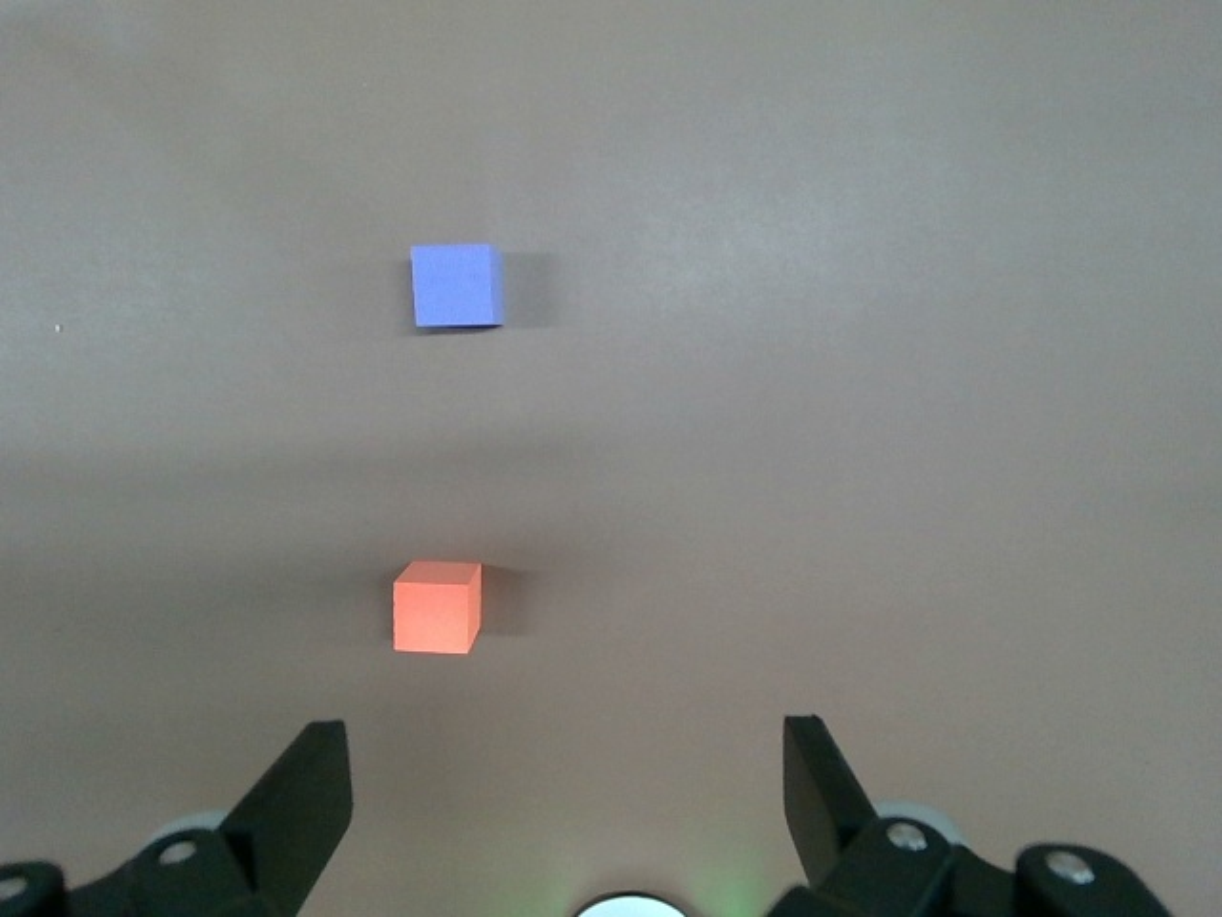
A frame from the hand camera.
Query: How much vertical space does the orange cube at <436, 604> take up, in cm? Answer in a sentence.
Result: It's 6.8cm tall.
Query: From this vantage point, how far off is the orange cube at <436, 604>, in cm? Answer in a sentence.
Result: It's roughly 60.1cm from the lens.
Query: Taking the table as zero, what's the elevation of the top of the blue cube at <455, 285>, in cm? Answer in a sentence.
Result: Its top is 6.1cm up.
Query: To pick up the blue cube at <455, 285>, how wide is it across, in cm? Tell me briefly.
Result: Looks like 6.6cm.
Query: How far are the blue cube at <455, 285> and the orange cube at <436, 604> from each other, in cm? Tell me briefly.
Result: Around 25.4cm, point to point.
